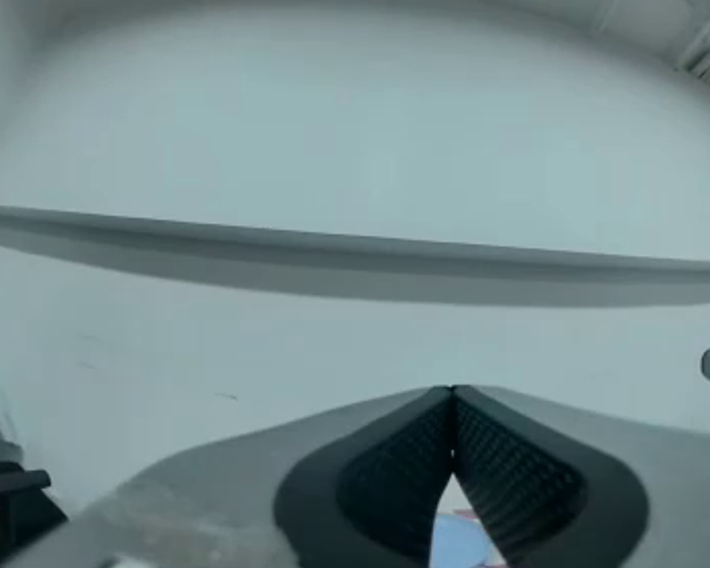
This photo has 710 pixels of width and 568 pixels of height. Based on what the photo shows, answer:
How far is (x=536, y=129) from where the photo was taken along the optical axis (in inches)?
37.27

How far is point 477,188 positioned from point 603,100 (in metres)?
0.950

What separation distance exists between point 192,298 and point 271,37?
1204 millimetres

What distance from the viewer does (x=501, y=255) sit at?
2.997 feet

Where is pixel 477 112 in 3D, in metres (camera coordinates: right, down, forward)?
(0.446, -0.655, 0.986)

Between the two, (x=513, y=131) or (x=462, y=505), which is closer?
(x=462, y=505)

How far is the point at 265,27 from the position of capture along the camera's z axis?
1241 mm

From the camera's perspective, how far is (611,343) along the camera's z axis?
860mm

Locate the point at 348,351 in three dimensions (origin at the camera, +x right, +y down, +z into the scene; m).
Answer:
(-0.022, 0.207, 0.971)

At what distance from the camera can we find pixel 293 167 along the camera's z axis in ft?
3.197

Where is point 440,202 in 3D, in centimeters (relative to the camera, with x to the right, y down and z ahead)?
(25.7, -24.9, 89.2)

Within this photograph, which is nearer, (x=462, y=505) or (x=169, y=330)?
(x=462, y=505)

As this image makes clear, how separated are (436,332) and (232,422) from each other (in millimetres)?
686

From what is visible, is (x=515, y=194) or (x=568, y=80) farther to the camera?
(x=568, y=80)

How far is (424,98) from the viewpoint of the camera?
3.355 feet

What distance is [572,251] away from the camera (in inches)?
31.66

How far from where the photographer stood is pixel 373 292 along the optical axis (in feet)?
3.316

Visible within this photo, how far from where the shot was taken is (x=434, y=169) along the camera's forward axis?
3.038 ft

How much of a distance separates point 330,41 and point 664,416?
6.939 feet

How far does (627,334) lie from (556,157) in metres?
0.739

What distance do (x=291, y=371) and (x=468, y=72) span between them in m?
1.350
